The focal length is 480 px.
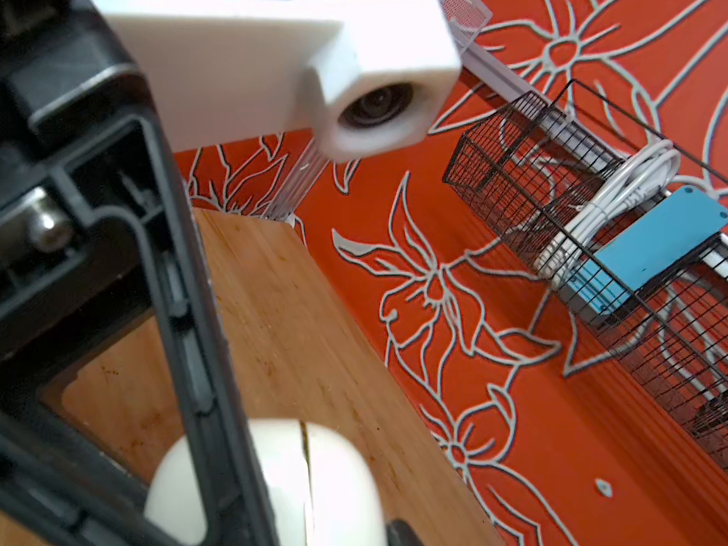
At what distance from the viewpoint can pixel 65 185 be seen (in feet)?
0.234

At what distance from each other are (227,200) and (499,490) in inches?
23.92

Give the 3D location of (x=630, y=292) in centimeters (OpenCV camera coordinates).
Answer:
(22.6, 1.6, 48.0)

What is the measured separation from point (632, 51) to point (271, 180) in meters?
0.546

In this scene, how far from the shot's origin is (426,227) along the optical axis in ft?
2.572

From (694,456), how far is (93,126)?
2.285 ft

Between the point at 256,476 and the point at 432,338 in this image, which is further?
the point at 432,338

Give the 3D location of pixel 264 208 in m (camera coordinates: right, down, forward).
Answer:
(-0.204, -0.120, 0.916)

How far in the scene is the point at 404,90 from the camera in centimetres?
13.4

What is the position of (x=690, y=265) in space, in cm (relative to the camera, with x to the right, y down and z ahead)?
(34.1, -0.7, 60.4)

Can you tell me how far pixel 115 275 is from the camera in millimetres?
82

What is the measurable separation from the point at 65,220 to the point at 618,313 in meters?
0.528

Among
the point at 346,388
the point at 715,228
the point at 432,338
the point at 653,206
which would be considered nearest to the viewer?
the point at 715,228

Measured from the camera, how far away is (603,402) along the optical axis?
65.4 centimetres

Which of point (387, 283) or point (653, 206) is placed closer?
point (653, 206)

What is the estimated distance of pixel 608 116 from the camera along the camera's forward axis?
2.151ft

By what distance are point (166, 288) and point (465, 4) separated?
640 millimetres

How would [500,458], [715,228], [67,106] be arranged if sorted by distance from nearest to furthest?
[67,106] < [715,228] < [500,458]

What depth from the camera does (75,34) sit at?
0.233 ft

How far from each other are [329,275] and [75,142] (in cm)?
80.9

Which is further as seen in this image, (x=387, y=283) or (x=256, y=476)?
(x=387, y=283)

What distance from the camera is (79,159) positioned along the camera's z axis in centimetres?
7.3

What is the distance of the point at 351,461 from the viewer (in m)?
0.090
